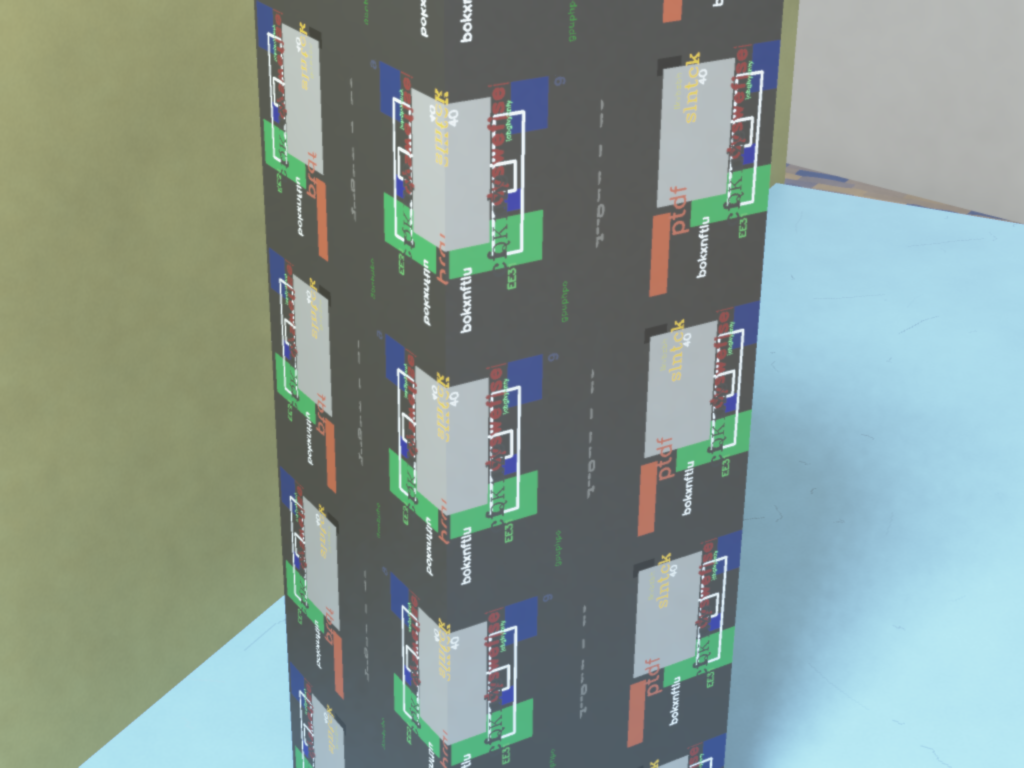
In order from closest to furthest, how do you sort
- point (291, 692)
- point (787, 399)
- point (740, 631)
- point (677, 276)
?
point (677, 276), point (291, 692), point (740, 631), point (787, 399)

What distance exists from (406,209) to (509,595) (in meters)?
0.077

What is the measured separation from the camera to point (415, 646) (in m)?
0.338

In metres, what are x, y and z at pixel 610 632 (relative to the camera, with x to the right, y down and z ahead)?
(0.019, 0.049, 0.347)

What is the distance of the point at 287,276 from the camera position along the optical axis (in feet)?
1.155

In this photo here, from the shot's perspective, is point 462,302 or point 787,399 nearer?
point 462,302

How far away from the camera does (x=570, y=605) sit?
33.8cm

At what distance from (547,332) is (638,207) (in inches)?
1.07

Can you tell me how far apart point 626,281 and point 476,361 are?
0.032m

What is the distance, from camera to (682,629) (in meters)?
0.358

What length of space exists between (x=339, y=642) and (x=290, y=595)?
0.080ft

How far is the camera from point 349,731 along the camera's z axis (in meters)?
0.378

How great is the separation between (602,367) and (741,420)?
39 millimetres

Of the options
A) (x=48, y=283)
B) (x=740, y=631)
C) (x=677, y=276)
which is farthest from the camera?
(x=740, y=631)

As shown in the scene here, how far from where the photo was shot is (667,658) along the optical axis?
14.13 inches

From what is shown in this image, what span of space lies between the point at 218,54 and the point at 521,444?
0.471 ft

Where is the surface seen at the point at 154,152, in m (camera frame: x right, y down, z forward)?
(-0.080, -0.052, 0.393)

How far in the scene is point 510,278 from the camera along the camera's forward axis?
301 millimetres

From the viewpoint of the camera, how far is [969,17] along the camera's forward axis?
3420 millimetres

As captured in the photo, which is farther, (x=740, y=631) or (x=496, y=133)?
(x=740, y=631)

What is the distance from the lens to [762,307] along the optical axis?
674 mm

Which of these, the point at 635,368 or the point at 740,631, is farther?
the point at 740,631

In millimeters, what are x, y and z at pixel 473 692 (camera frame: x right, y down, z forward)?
(-7, 58, 333)
